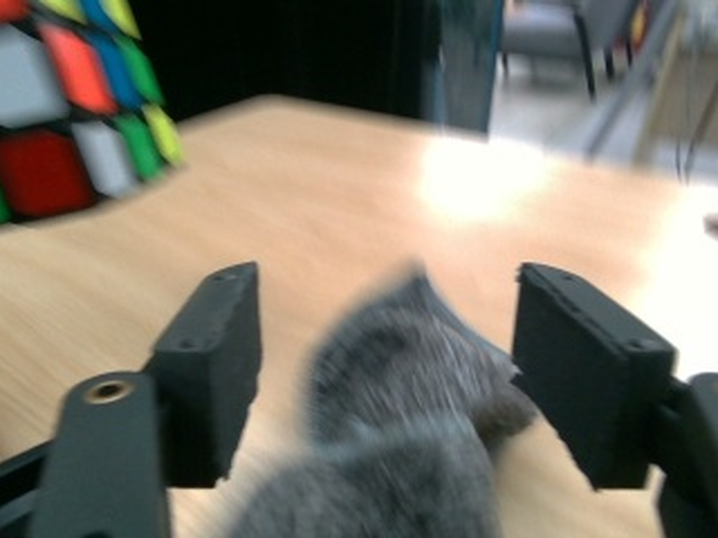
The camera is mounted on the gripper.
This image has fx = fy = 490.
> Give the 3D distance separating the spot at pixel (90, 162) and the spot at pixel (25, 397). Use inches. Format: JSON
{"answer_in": 7.5}
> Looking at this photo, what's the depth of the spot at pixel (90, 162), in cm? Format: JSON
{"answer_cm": 10.0}
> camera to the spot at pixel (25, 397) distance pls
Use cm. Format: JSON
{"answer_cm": 23.4}
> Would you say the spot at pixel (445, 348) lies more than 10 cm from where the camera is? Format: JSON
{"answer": true}
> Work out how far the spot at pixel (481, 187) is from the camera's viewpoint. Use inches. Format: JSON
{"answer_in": 16.7}
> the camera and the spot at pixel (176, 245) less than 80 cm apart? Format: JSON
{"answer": true}
